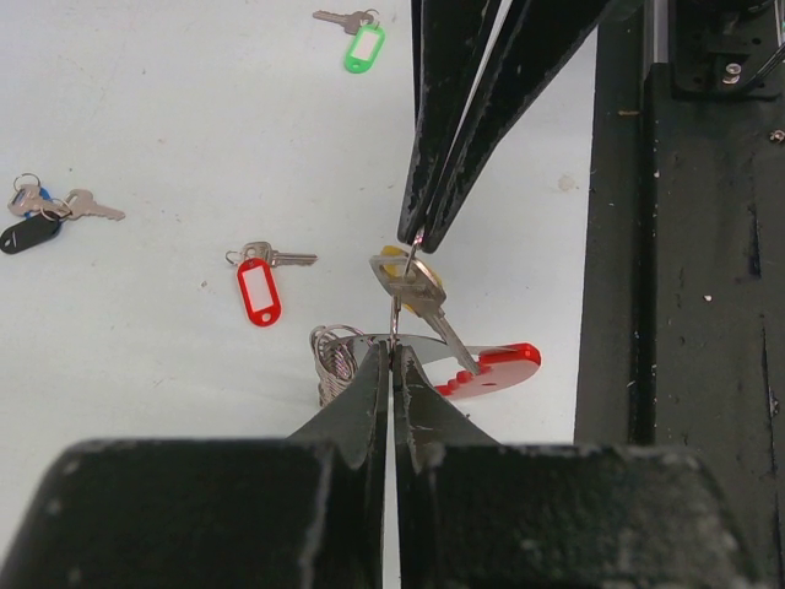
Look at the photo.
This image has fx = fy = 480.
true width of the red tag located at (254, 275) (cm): 2.2
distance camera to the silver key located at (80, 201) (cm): 35.9
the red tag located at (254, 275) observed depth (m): 0.319
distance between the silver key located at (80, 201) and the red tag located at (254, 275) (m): 0.160
